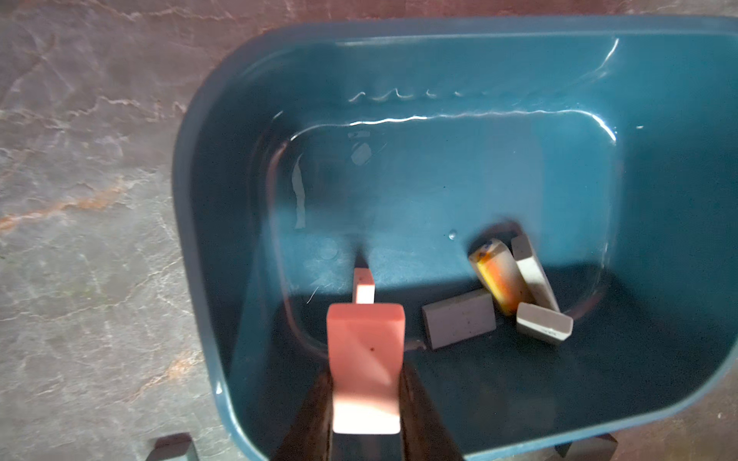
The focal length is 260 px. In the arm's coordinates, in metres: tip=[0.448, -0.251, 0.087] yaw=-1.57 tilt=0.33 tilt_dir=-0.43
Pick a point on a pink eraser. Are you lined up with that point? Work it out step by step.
Pink eraser: pixel (365, 351)
Where the gripper would land: (366, 375)
Gap right in the image ≈ -0.002 m
Gap up in the image ≈ 0.015 m
Image right, in the arm's axes = (cos(yaw), sin(yaw)) = (cos(-1.57), sin(-1.57)) = (0.001, -1.000)
Image up, in the arm's axes = (-sin(yaw), cos(yaw)) = (1.000, 0.001)
Move = gap right × image right + gap up × image up = -0.002 × (0.001, -1.000) + 0.015 × (1.000, 0.001) = (0.015, 0.002) m
Target = tip + move = (0.448, -0.251) + (0.015, 0.002) = (0.463, -0.249) m
Length of the move = √(0.015² + 0.002²) = 0.015 m
Lined up (within 0.02 m)? 0.015 < 0.02, so yes
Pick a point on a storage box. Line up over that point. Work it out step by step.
Storage box: pixel (659, 159)
Where the gripper would land: (366, 375)
Gap right in the image ≈ 0.175 m
Gap up in the image ≈ 0.076 m
Image right, in the arm's axes = (cos(yaw), sin(yaw)) = (cos(-1.57), sin(-1.57)) = (0.001, -1.000)
Image up, in the arm's axes = (-sin(yaw), cos(yaw)) = (1.000, 0.001)
Move = gap right × image right + gap up × image up = 0.175 × (0.001, -1.000) + 0.076 × (1.000, 0.001) = (0.076, -0.175) m
Target = tip + move = (0.448, -0.251) + (0.076, -0.175) = (0.524, -0.426) m
Length of the move = √(0.076² + (-0.175)²) = 0.191 m
Lined up before the move (within 0.02 m)? 0.191 ≥ 0.02, so no
